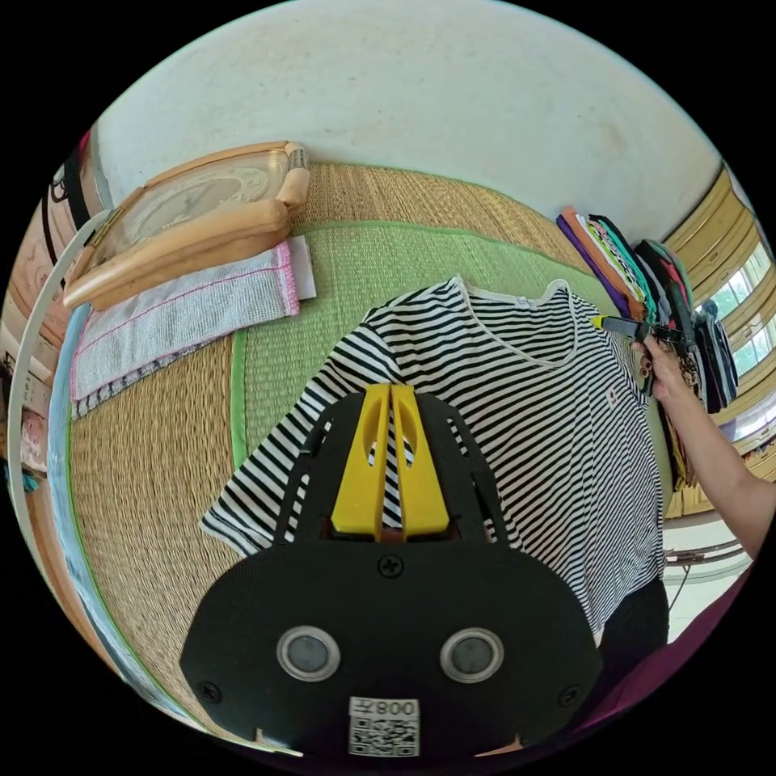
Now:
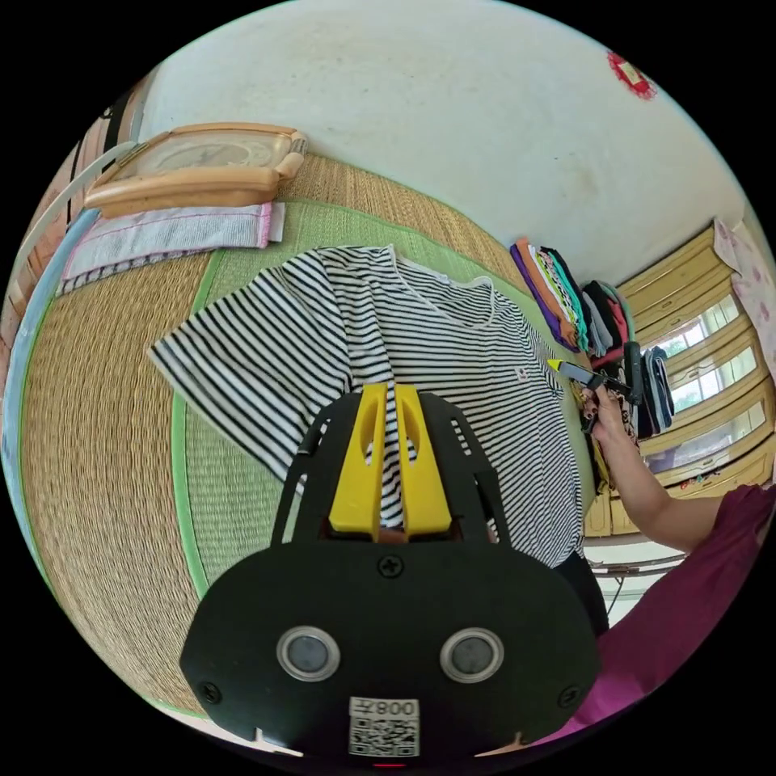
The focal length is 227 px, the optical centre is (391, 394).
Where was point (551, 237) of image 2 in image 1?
[595, 201]
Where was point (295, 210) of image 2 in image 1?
[320, 242]
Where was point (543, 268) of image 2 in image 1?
[598, 240]
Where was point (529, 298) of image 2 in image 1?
[592, 278]
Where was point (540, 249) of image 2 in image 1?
[589, 217]
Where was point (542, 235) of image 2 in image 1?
[586, 200]
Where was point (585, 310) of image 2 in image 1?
[651, 284]
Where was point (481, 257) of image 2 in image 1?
[538, 243]
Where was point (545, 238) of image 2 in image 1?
[590, 204]
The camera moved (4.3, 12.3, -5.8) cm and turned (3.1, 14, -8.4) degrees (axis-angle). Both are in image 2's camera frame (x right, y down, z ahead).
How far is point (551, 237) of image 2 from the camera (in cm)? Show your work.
Same point in image 1: (595, 201)
Lens distortion: too large to triangulate
Estimated depth ≈ 89.0 cm
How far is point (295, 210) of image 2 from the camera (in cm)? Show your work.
Same point in image 1: (320, 242)
Lens distortion: too large to triangulate
Estimated depth ≈ 33.7 cm
